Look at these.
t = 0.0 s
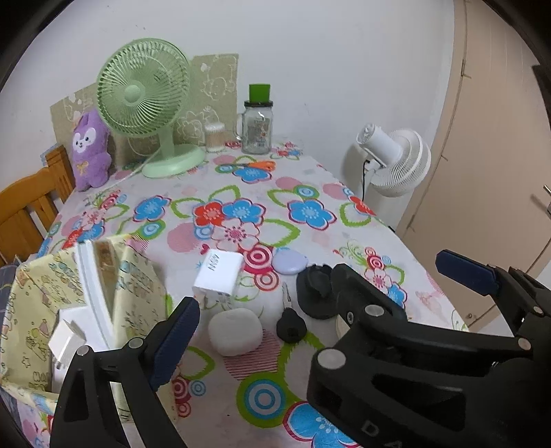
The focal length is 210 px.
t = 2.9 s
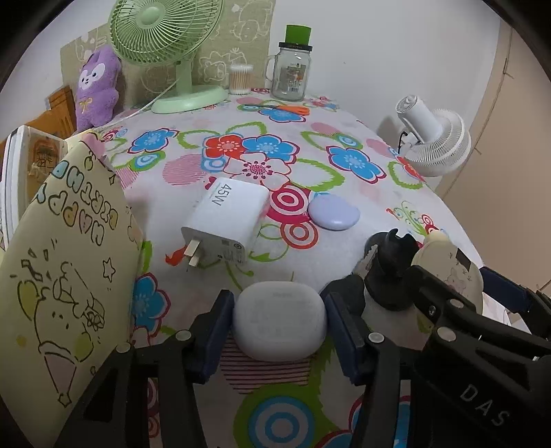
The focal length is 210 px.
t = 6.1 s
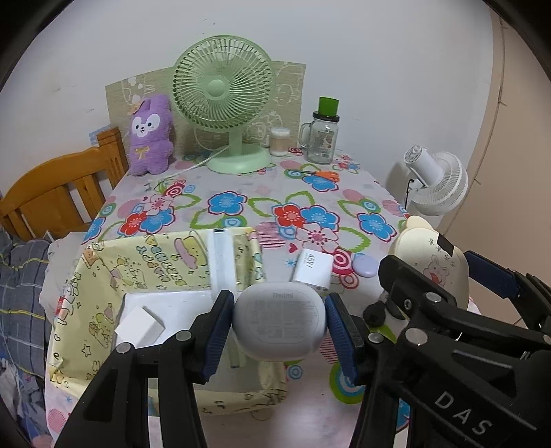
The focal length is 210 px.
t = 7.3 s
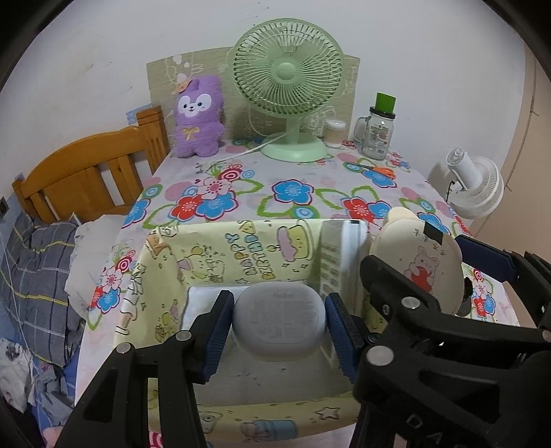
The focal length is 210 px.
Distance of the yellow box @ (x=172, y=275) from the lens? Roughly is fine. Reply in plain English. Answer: The depth is 7 inches.
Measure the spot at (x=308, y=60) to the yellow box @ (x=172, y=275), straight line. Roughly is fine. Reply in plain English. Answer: Approximately 15 inches.
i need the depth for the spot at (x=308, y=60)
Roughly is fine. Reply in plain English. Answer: Estimated at 10 inches.
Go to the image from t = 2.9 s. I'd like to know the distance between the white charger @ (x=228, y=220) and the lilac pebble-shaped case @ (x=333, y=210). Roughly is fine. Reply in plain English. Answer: About 4 inches apart.
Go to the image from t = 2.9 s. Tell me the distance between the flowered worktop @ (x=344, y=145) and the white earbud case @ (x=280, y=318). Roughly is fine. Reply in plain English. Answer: About 11 inches.
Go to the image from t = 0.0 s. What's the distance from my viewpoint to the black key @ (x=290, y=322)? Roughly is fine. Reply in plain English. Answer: 8 inches, roughly.
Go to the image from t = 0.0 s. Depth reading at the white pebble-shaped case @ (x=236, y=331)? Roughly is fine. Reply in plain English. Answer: It's roughly 7 inches from the lens.
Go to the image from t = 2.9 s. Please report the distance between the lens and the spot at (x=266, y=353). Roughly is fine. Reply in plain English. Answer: The depth is 4 inches.
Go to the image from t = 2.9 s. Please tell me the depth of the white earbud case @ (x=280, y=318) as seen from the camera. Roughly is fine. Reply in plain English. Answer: 4 inches.
